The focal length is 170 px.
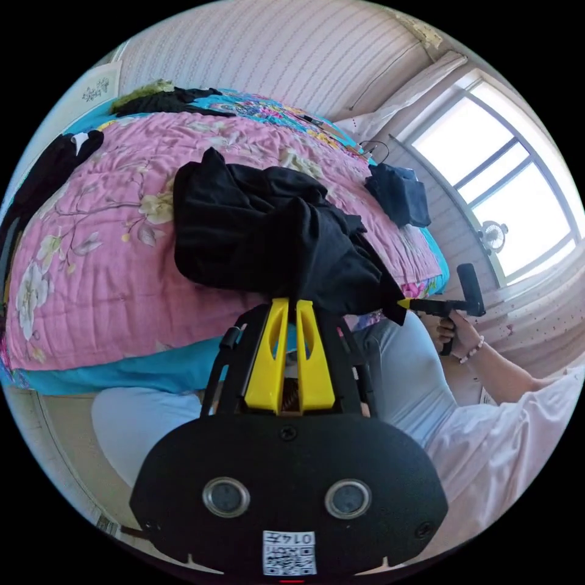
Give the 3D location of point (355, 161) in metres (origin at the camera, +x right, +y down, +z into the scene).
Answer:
(0.506, -1.141, 1.111)

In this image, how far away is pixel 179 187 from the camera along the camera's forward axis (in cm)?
28.8

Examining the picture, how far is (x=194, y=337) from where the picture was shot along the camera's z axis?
0.869 feet

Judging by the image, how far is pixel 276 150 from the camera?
0.60 metres

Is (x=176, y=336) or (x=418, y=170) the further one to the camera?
(x=418, y=170)

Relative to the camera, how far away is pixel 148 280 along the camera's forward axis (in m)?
0.23

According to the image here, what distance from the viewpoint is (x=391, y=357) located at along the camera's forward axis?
21.03 inches

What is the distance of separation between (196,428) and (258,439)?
23mm

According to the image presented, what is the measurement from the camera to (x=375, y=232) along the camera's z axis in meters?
0.65

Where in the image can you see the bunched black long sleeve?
[255,231]

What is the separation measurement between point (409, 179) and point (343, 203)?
22.38 inches

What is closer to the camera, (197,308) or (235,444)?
(235,444)

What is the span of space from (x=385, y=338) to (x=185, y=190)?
762 millimetres

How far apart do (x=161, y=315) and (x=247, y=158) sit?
0.60 meters

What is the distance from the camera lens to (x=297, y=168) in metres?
0.62

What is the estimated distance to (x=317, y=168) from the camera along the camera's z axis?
68.1cm

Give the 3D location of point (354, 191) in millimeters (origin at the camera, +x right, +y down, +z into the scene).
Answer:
(305, -548, 751)

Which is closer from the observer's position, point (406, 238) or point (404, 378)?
point (404, 378)
